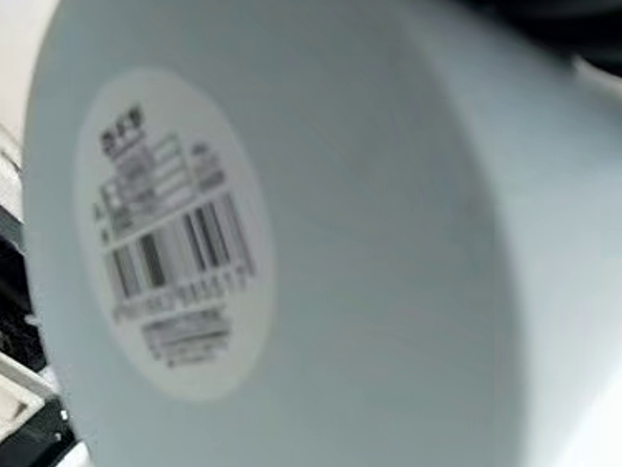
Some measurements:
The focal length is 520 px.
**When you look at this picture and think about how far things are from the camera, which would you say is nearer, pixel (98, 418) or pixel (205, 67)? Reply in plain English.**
Of the two, pixel (98, 418) and pixel (205, 67), the one nearest the camera is pixel (205, 67).

